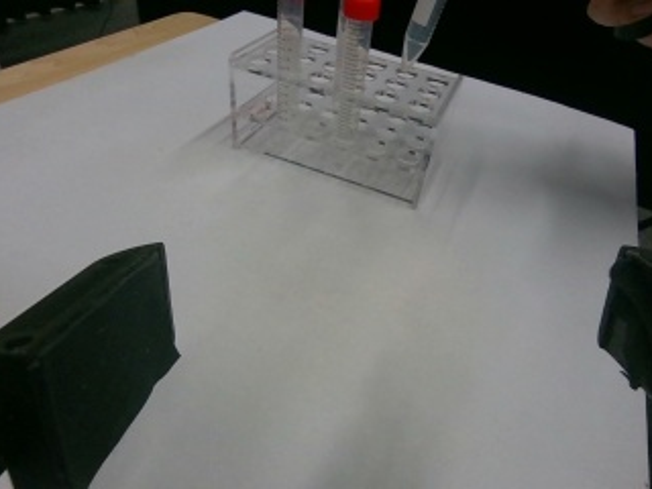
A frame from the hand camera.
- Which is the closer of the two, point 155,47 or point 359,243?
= point 359,243
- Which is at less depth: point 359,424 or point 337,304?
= point 359,424
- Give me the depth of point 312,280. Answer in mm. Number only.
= 265
